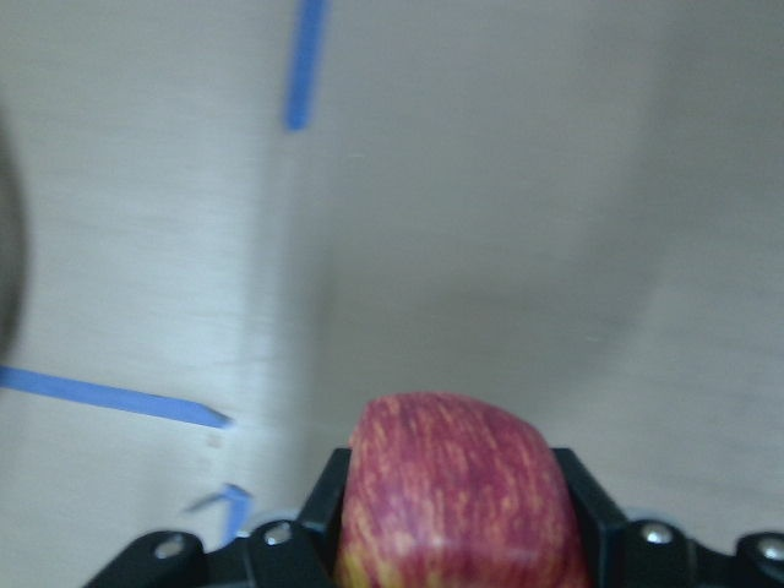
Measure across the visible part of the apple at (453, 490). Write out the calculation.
Real span ≈ 4.5 cm
Edge pixels: (346, 490), (567, 490)
Span in pixels = 567 - 346 = 221 px
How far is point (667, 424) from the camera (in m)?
0.213
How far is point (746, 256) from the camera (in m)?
0.199
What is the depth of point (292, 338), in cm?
21.7
